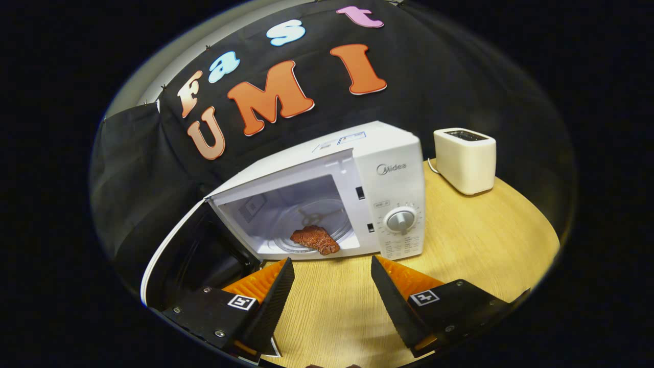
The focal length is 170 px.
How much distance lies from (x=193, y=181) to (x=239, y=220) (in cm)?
67.9

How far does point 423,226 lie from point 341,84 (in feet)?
2.219

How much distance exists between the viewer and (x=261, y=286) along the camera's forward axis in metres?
0.090

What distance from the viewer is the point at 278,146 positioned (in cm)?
73.4

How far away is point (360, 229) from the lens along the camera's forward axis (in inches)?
11.28

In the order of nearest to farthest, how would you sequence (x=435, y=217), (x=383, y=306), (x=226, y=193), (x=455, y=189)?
(x=383, y=306) < (x=226, y=193) < (x=435, y=217) < (x=455, y=189)

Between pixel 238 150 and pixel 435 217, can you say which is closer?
pixel 435 217

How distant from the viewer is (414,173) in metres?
0.183

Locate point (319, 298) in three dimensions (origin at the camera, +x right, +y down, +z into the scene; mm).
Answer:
(-19, 247, 254)

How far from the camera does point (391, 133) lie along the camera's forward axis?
23.4cm

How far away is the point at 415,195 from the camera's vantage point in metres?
0.196

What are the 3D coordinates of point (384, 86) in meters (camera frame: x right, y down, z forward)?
(0.243, -0.494, 0.548)

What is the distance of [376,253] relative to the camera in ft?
1.055

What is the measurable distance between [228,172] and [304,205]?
537mm

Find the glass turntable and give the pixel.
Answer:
(321, 222)

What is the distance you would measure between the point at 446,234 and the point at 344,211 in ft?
0.918

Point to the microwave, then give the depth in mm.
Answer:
[352,199], 254 mm

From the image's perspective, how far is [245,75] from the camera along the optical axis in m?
0.542

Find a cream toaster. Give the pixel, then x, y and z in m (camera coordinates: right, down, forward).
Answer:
(465, 159), at (0.343, -0.080, 0.298)

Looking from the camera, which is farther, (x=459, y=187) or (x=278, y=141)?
(x=278, y=141)
